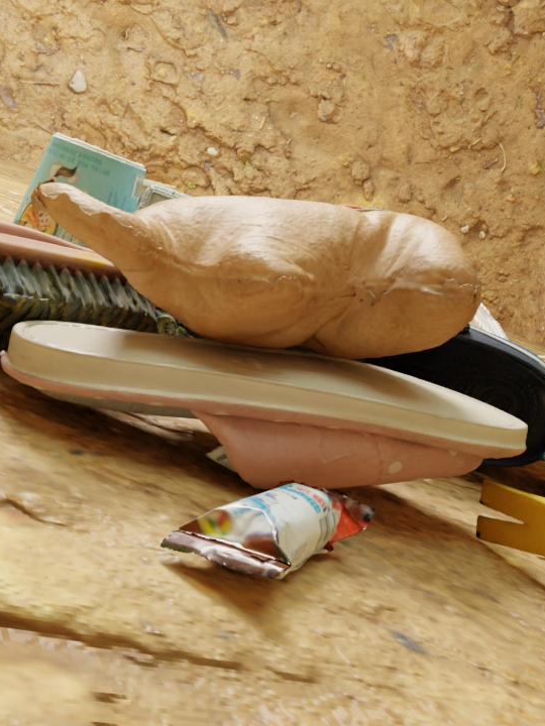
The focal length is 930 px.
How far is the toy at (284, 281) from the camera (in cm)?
45.9
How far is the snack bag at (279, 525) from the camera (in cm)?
34.7
